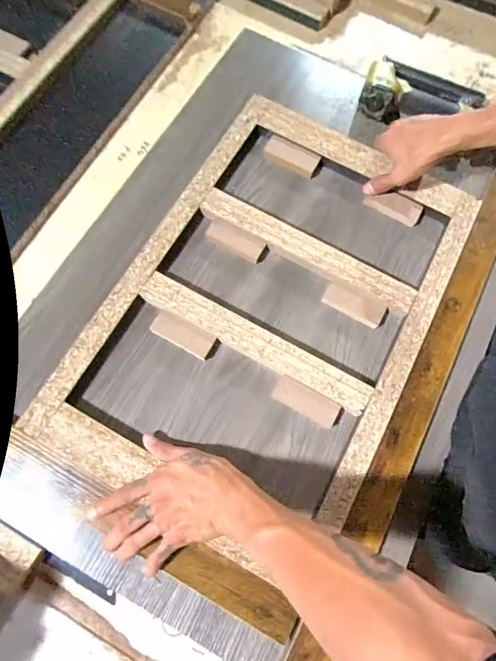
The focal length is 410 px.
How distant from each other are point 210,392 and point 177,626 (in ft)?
0.82

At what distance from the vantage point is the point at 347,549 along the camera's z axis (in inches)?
12.15

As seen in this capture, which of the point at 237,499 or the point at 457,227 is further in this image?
the point at 457,227

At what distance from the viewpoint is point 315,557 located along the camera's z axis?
0.31 m

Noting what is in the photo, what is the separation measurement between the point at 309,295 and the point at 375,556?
0.33 meters

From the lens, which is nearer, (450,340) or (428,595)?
(428,595)

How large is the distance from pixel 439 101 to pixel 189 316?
53.3cm

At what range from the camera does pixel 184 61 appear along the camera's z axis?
0.68 metres

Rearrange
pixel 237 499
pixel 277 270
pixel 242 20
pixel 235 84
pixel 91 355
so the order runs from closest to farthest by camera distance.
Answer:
1. pixel 237 499
2. pixel 91 355
3. pixel 277 270
4. pixel 235 84
5. pixel 242 20

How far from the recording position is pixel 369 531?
1.496 ft

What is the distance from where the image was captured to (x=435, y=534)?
45.5 centimetres

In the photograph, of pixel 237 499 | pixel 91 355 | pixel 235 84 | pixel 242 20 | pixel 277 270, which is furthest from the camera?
pixel 242 20

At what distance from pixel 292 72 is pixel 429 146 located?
31.4 cm

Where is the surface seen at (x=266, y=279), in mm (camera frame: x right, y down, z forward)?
(25, -70, 554)

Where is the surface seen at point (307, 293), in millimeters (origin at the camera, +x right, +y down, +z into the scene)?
(81, -49, 551)

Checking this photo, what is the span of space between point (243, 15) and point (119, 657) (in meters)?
0.94

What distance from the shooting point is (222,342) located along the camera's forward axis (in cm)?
51.2

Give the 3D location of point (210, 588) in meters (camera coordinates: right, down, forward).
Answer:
(-0.039, 0.271, 0.427)

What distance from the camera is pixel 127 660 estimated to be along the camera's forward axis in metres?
0.43

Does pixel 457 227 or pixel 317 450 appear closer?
pixel 317 450

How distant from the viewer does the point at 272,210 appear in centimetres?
59.1

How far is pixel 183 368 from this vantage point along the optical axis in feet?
1.69

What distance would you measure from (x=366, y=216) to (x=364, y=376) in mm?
237
